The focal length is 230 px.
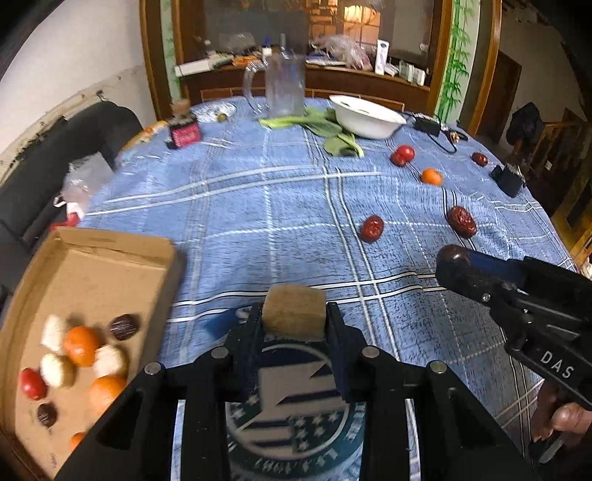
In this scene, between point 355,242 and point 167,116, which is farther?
point 167,116

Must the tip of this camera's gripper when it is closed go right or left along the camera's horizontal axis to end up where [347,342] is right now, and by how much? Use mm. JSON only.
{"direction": "right", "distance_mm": 21}

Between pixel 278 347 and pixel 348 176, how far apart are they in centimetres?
19.7

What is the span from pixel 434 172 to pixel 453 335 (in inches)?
9.09

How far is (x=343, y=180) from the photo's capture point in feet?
0.824

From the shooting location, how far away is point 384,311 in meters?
0.172

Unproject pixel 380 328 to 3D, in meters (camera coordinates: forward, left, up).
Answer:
(0.162, -0.067, -0.062)

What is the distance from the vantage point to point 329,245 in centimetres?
21.2

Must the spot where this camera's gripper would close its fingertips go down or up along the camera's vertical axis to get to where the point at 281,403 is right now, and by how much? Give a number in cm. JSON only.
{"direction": "down", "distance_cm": 6.8}

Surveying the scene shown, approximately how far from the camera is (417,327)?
160mm

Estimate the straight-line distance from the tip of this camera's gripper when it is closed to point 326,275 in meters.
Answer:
0.067

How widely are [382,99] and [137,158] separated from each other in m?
0.921

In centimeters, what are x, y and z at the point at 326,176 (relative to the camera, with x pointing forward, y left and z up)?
(24.9, -3.6, 8.3)

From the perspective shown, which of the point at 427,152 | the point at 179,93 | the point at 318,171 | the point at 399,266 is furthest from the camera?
the point at 179,93

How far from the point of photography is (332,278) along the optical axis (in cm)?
19.0

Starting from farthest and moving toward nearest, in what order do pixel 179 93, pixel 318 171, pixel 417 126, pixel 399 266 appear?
pixel 179 93, pixel 417 126, pixel 318 171, pixel 399 266

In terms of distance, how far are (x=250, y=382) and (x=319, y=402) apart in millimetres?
83

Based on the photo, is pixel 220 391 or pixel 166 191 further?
pixel 166 191

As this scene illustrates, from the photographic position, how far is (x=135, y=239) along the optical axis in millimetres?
163

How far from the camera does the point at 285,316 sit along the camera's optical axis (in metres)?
0.103

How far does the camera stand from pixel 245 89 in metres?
0.342

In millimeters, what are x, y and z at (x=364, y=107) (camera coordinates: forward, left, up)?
(394, -144, 298)

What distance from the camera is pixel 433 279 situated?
0.190m

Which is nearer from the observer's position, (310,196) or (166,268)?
(166,268)

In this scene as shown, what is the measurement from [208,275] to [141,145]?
93.4 centimetres

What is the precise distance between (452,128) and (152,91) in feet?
4.939

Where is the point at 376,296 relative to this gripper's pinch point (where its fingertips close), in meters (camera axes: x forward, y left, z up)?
(0.050, -0.068, -0.005)
